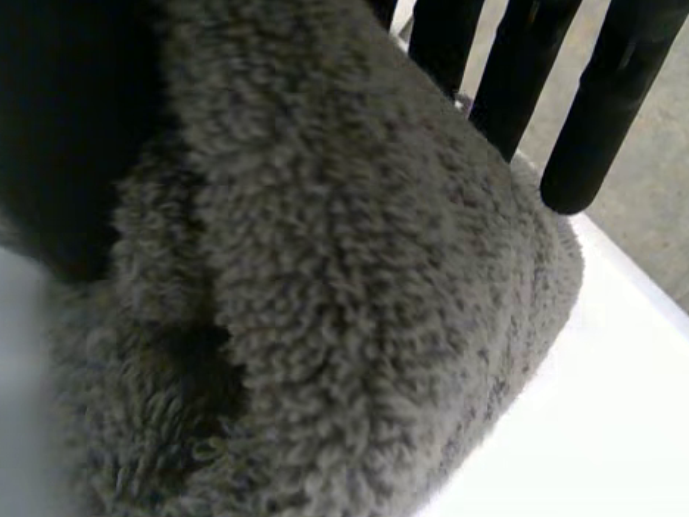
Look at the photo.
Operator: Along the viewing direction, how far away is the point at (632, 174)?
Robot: 66.2 cm
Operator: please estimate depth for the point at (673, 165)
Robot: 63.2 cm
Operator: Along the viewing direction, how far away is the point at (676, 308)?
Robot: 58.2 cm
